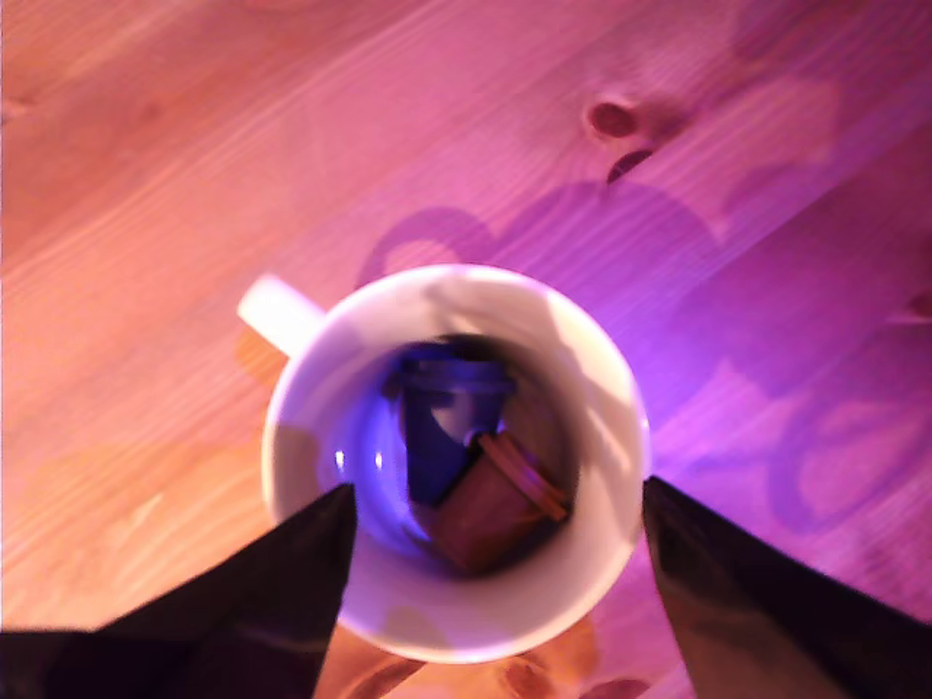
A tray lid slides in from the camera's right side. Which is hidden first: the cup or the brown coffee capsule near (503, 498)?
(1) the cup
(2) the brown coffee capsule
2
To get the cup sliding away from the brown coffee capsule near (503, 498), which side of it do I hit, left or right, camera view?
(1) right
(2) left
1
